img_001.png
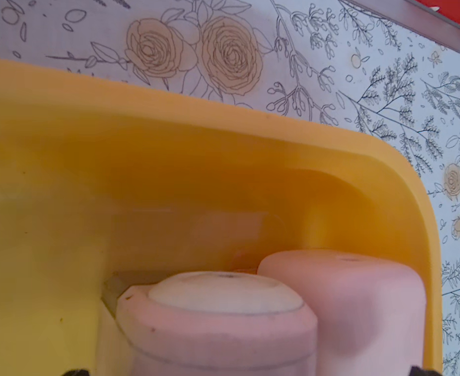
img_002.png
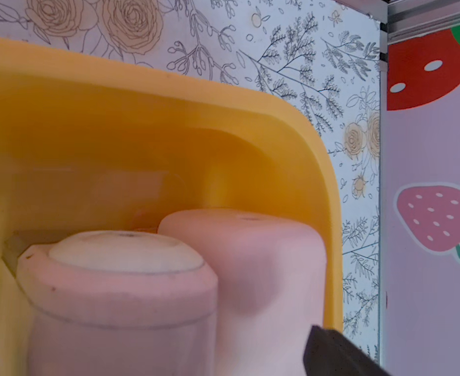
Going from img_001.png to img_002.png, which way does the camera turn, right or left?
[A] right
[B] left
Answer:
A
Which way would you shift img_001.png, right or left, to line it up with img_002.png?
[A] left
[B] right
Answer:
A
